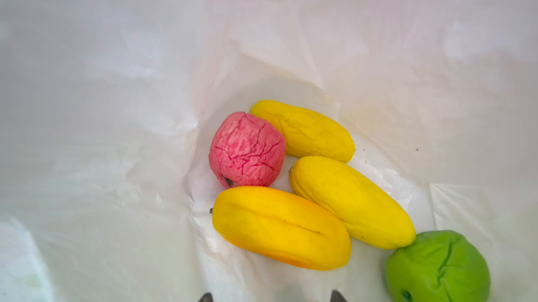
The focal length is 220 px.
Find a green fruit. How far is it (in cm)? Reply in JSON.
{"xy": [437, 271], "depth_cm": 17.6}
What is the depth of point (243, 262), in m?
0.20
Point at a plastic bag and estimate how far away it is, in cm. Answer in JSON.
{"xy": [110, 65], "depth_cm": 25.1}
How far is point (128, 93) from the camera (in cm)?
24.1
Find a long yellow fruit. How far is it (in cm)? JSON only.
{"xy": [265, 219], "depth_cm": 16.7}
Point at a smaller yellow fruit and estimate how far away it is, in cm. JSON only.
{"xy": [313, 134], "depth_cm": 22.6}
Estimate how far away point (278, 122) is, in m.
0.23
